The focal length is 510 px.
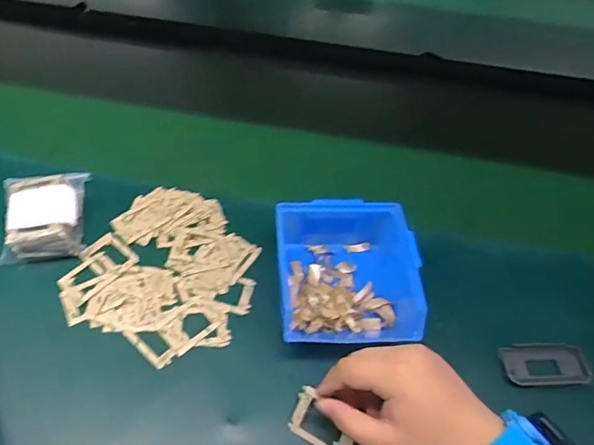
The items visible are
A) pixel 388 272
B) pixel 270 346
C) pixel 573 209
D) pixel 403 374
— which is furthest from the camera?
pixel 573 209

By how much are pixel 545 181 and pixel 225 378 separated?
1.536ft

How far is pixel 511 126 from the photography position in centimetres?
129.8

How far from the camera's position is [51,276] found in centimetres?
48.5

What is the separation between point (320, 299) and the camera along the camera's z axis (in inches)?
19.38

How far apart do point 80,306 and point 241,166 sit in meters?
0.346

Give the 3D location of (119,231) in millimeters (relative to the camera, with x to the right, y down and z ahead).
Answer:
(-191, 10, 522)

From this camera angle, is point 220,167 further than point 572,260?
Yes

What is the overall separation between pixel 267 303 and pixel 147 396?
0.466 feet

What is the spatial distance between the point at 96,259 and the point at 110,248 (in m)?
0.019

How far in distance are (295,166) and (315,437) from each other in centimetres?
39.2

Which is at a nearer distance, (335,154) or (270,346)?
(270,346)

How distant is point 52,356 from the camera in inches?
17.33

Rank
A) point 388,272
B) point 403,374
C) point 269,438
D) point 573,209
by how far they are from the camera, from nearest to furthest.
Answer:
point 403,374, point 269,438, point 388,272, point 573,209

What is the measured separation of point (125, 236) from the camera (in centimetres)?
51.9

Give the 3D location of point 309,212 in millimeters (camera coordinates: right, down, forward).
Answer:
(10, -9, 505)

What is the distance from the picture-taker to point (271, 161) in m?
0.730

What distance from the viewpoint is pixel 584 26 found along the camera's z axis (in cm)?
120.7

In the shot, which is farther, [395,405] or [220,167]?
[220,167]

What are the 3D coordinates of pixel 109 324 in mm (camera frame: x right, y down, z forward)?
(-179, 97, 462)

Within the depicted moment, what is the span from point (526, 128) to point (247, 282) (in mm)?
986

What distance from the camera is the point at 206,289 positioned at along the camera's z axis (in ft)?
1.632

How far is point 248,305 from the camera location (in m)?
0.493
